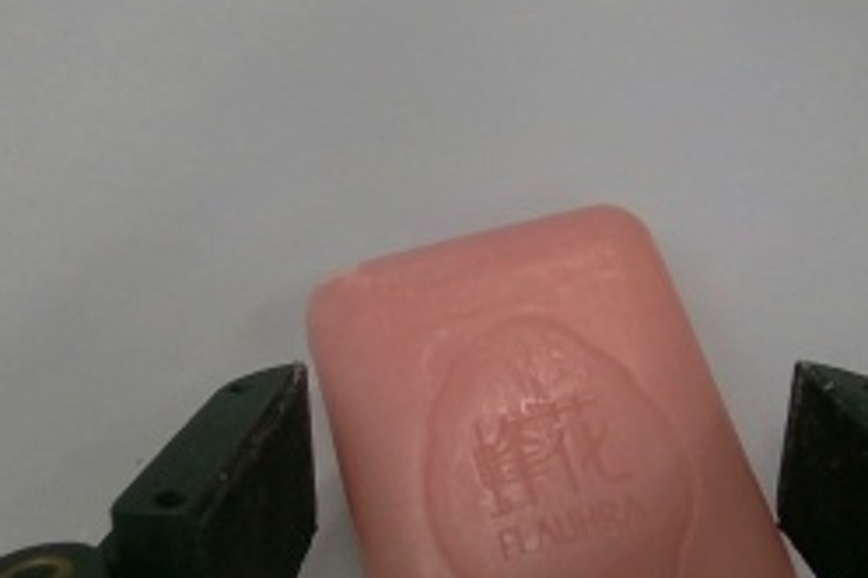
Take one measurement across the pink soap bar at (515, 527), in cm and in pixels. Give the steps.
Actual size ≈ 5.1 cm
Edge pixels: (369, 566), (748, 467)
Size in the image = √((748 - 369)² + (566 - 467)²) = 392 px
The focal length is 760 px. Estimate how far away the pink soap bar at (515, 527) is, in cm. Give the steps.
Distance from the camera = focal length · actual size / size in the image = 760 · 5.1 / 392 = 9.9 cm
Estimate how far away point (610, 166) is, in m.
0.145
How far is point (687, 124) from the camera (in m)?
0.149
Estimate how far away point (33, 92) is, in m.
0.153
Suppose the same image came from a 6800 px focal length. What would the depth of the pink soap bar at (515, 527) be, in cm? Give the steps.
Distance from the camera = focal length · actual size / size in the image = 6800 · 5.1 / 392 = 88.5 cm
